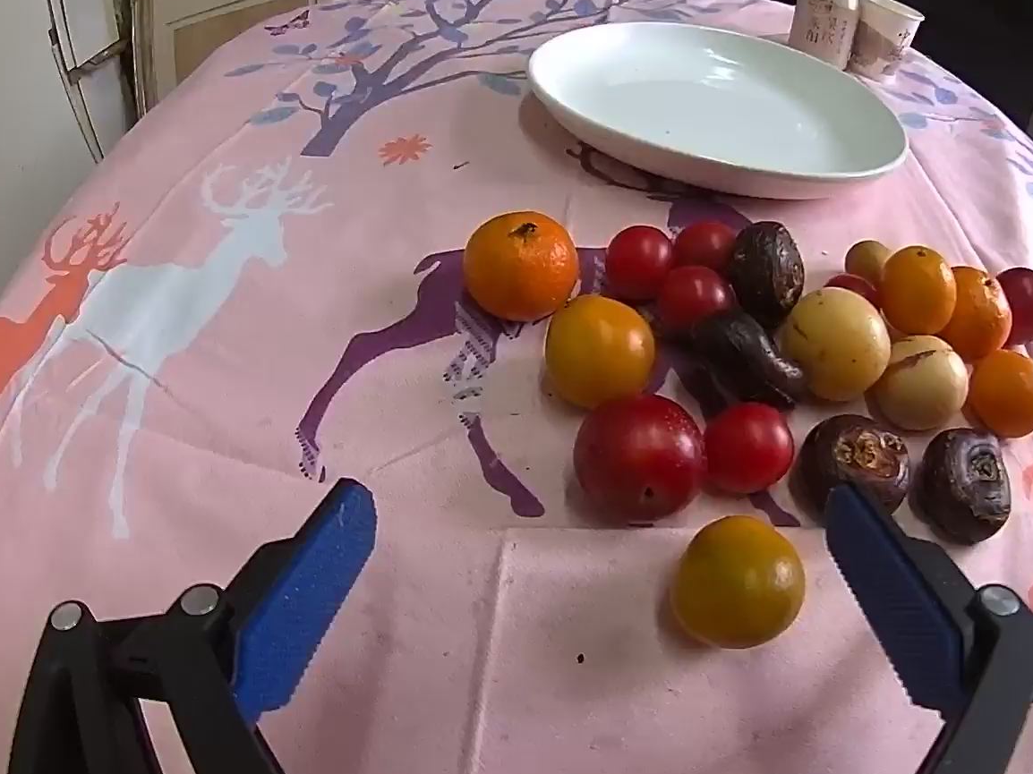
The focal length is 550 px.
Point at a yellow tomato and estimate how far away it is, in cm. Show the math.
Position in the image: (599, 342)
Endpoints: (545, 351), (654, 351)
Size in pixels = 654 - 545 = 109 px
True size ≈ 3.6 cm
Depth = focal length × true size / size in pixels = 550 × 3.6 / 109 = 18.2 cm
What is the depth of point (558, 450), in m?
0.184
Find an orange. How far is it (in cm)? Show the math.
Position in the image: (519, 261)
Endpoints: (463, 266), (577, 266)
Size in pixels = 577 - 463 = 114 px
True size ≈ 4.4 cm
Depth = focal length × true size / size in pixels = 550 × 4.4 / 114 = 21.2 cm
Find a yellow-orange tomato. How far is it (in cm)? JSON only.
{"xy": [977, 329], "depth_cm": 20.3}
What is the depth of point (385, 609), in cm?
13.9
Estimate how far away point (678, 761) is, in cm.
11.5
